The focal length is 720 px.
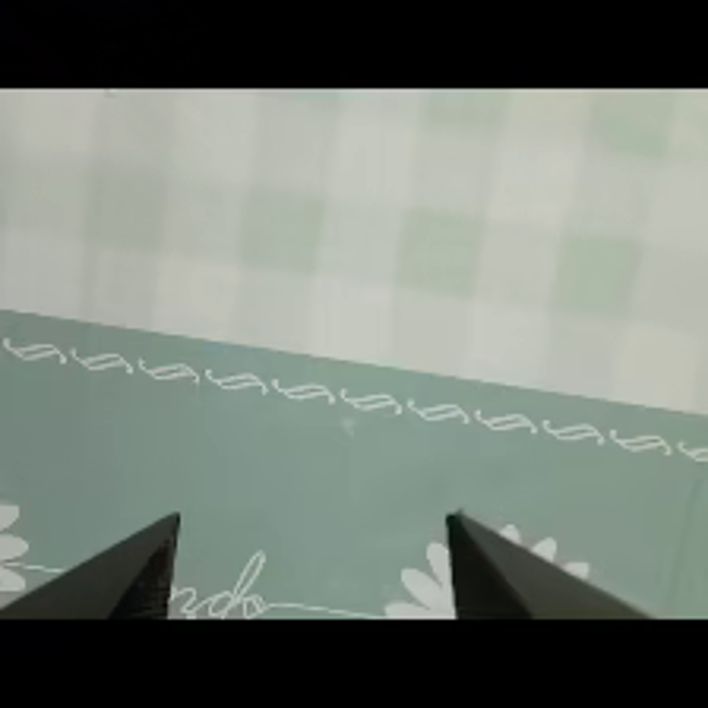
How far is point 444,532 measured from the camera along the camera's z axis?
1.316ft

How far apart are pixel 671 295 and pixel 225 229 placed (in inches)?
9.40

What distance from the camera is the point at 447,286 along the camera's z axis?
1.268 feet

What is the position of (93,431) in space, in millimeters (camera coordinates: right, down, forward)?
(-118, 21, 398)

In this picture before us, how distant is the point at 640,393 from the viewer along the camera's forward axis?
0.392m

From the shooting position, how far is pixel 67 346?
0.393 metres

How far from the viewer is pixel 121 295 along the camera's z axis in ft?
1.278

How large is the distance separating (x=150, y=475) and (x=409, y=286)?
175mm

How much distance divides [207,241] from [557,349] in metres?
0.197

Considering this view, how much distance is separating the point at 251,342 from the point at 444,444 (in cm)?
11.9

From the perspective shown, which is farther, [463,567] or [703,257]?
[703,257]

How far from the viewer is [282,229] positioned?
0.383 meters

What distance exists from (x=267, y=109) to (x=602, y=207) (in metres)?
0.182

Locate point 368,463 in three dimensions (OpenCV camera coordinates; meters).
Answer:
(0.033, 0.038, 0.399)

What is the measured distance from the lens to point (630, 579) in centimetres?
40.1

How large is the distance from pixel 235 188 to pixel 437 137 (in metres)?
0.108

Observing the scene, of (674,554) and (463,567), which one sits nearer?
(463,567)

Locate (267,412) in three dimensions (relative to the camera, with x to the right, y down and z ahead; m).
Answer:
(-0.022, 0.010, 0.396)

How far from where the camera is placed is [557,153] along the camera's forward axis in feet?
1.233

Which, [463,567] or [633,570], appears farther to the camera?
[633,570]

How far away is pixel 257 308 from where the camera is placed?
1.278 feet
